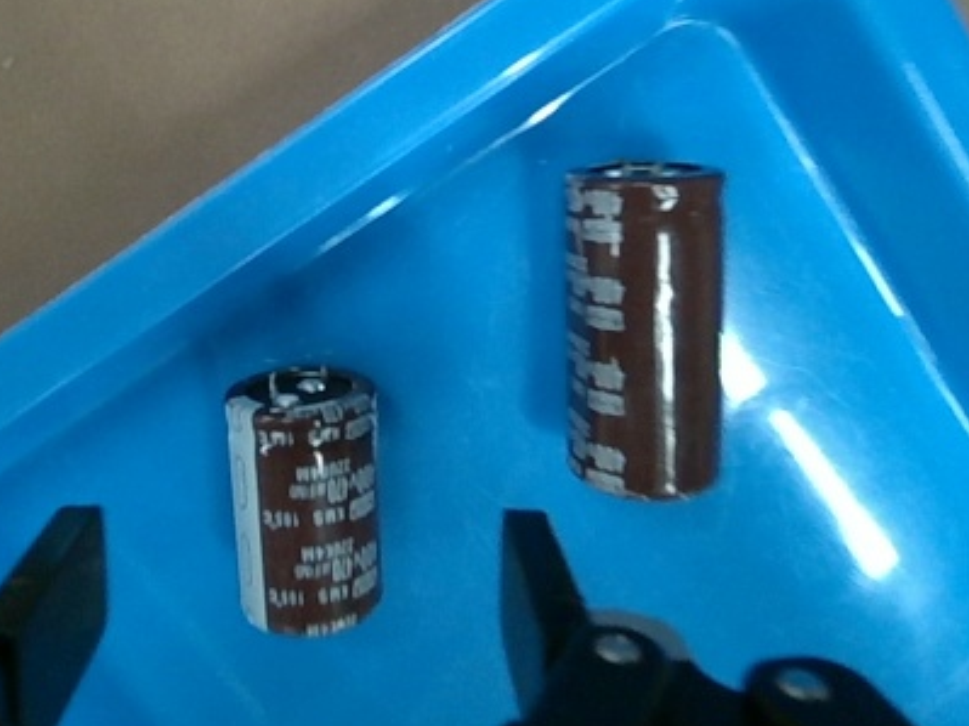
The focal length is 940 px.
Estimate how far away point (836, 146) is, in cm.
18.6
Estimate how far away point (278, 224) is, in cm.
16.7
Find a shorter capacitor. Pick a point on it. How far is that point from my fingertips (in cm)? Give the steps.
Where the fingertips would meet: pixel (300, 582), depth ≈ 16.4 cm
Shorter capacitor: pixel (307, 498), depth ≈ 17.7 cm
Forward = object depth - fingertip depth = 17.7 - 16.4 = 1.3 cm
Right of the fingertips ≈ 0.0 cm
Down from the fingertips ≈ -1.1 cm
Straight-line distance = √(forward² + right² + down²) = √(1.3² + 0.0² + (-1.1)²) = 1.7 cm
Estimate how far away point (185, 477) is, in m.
0.207
